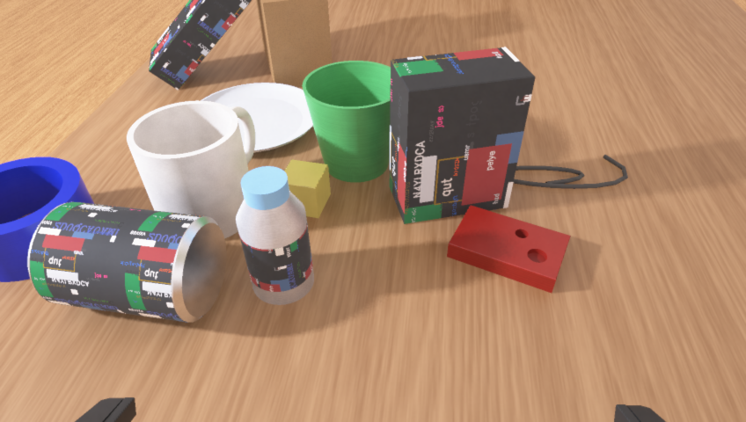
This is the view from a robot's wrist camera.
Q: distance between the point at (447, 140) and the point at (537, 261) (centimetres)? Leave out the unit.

11.7

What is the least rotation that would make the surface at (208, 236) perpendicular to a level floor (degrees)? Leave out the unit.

0

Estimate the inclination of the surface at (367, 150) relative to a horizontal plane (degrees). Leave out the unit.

81

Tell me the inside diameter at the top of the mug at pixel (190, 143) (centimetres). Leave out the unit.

7.5

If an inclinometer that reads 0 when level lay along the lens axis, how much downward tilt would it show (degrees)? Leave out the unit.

41

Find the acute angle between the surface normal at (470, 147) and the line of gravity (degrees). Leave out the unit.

90

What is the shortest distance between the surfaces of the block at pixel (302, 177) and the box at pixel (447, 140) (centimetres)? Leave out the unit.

5.6

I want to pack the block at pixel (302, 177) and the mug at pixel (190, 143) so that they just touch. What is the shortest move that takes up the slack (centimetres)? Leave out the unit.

2.5

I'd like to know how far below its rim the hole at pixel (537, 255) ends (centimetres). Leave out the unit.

0.5

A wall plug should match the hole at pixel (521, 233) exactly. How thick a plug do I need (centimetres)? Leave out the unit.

1.1

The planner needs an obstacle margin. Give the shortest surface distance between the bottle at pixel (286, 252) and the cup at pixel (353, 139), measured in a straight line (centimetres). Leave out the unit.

9.6

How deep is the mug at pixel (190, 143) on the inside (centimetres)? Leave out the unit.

8.6

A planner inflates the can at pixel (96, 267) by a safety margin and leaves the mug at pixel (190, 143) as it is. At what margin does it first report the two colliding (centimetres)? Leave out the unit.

1.8

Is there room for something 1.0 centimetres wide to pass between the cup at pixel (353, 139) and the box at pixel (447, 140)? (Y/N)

N

